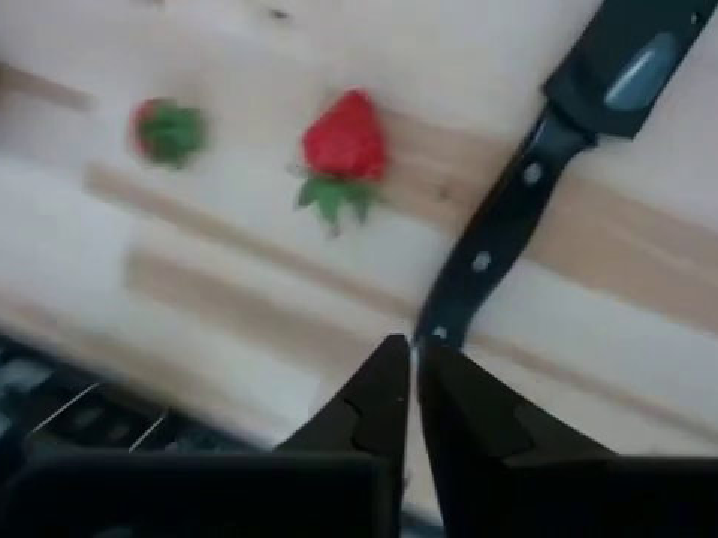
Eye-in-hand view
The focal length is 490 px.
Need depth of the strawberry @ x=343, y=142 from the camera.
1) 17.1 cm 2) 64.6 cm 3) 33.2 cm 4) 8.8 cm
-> 1)
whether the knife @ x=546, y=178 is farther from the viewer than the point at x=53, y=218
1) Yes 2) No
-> 2)
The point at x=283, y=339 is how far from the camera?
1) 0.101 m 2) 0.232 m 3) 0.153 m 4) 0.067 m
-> 2)
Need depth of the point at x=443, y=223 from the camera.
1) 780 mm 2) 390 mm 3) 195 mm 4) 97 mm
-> 3)
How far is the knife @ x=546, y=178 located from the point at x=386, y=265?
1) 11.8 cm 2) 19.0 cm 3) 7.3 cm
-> 3)
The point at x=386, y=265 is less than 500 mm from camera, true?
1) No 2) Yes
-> 2)
